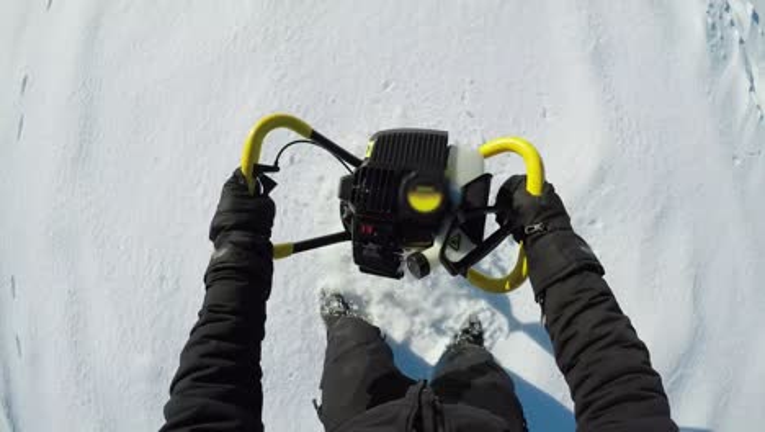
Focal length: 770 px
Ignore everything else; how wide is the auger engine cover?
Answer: 0.8 ft
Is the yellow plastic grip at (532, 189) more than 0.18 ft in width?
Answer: Yes
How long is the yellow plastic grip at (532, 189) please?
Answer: 0.9 ft
